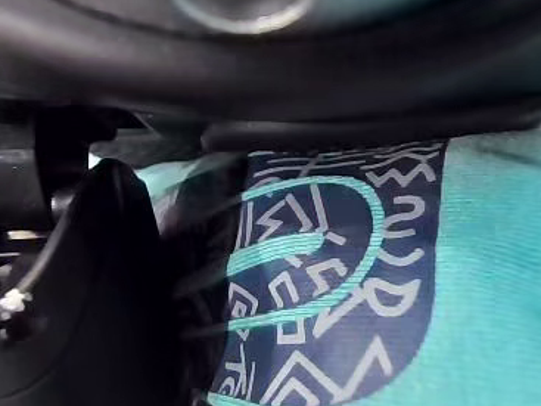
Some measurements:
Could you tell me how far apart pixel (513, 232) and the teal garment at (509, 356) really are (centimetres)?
Approximately 1.6 cm.
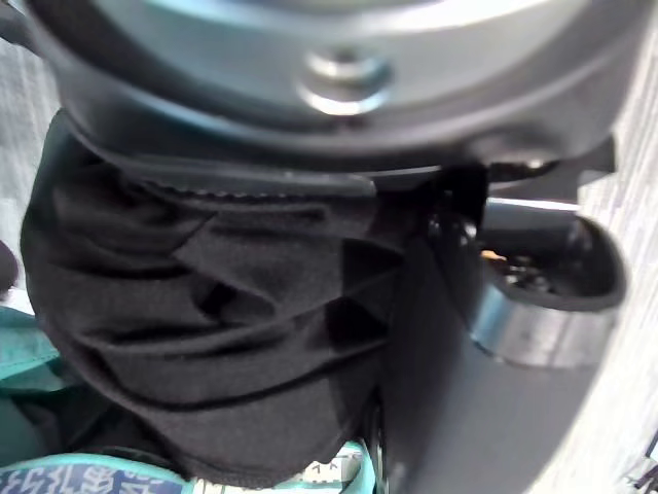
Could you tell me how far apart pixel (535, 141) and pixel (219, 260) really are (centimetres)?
Approximately 6.5 cm.
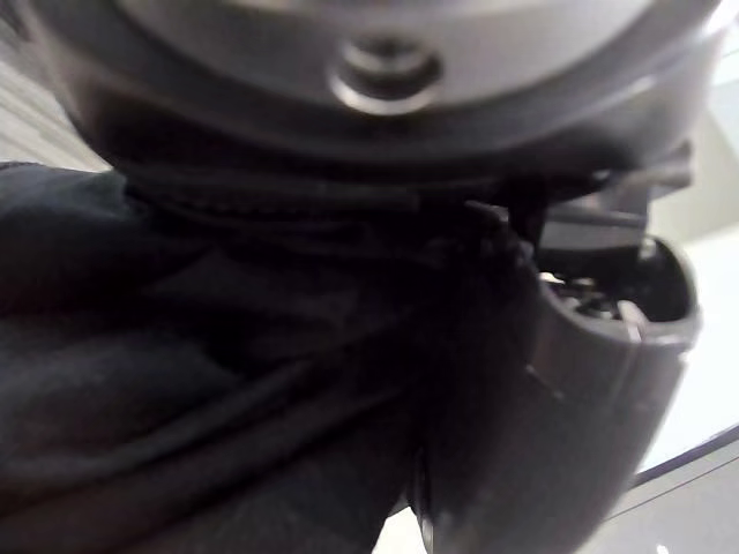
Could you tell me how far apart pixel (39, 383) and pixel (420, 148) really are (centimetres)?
Approximately 7.6 cm.
